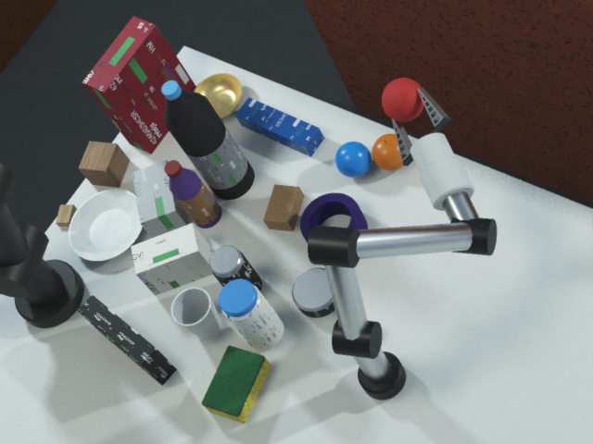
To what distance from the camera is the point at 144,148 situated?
8.526ft

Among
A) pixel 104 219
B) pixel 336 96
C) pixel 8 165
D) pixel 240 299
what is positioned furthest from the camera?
pixel 8 165

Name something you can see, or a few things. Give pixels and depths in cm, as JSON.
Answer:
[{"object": "sponge", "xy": [236, 384], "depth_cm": 224.7}, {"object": "bottle", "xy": [207, 141], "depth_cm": 233.3}]

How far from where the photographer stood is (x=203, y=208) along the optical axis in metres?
2.423

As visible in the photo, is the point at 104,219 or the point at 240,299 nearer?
the point at 240,299

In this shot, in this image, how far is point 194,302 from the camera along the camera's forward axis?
234.6 centimetres

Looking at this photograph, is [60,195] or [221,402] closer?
[221,402]

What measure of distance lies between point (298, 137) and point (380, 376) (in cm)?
53.6

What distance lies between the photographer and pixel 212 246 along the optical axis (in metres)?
2.452

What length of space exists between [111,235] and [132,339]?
1.015 feet

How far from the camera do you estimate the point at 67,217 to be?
257.4cm

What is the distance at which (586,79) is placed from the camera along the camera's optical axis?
2.579 meters

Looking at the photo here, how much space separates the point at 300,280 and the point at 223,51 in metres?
1.454

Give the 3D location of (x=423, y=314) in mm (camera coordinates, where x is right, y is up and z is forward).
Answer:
(217, -158, 2245)

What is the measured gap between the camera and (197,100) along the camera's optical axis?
7.530 ft

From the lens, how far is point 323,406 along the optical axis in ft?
7.281

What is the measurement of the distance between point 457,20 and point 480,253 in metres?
0.759

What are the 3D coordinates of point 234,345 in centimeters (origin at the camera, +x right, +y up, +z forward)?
(-10.9, -21.9, 233.2)
